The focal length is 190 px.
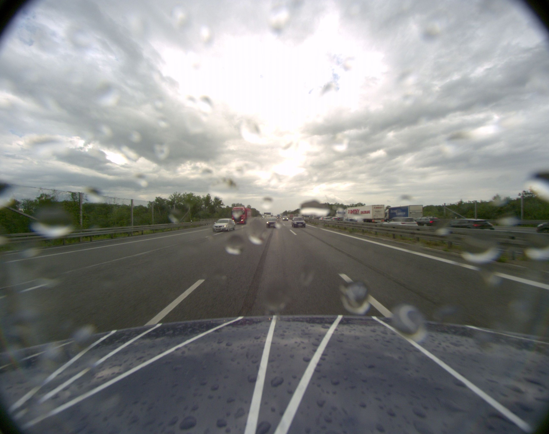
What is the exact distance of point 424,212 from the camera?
113 feet

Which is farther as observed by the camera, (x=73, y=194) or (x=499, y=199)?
(x=499, y=199)

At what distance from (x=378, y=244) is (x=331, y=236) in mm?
4500

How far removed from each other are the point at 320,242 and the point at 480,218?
40089mm

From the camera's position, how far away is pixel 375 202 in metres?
38.9

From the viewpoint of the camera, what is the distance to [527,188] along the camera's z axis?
52327mm

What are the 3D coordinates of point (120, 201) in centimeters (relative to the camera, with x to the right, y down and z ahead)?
(-1695, -188, 2104)

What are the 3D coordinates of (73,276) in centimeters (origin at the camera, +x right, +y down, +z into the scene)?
(-607, 173, 578)

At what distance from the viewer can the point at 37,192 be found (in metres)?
13.9

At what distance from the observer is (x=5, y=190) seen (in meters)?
12.1

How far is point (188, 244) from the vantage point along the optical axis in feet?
41.2

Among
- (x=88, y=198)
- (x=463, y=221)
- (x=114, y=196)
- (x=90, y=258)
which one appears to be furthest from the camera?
(x=463, y=221)

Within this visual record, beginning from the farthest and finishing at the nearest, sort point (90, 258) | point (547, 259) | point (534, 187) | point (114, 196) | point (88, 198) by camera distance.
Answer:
point (534, 187)
point (114, 196)
point (88, 198)
point (90, 258)
point (547, 259)

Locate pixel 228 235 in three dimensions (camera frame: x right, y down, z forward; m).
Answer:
(-4.33, 1.48, 17.72)

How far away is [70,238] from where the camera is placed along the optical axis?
554 inches

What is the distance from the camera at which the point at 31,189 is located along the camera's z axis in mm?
13324

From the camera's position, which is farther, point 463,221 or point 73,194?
point 463,221

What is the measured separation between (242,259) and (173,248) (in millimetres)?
5461

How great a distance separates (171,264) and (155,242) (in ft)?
27.2

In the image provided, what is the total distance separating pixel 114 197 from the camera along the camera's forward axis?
20265 millimetres

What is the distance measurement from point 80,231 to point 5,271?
10.2 m

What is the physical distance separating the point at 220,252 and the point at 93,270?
14.7 feet

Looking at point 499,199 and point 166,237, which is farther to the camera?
point 499,199
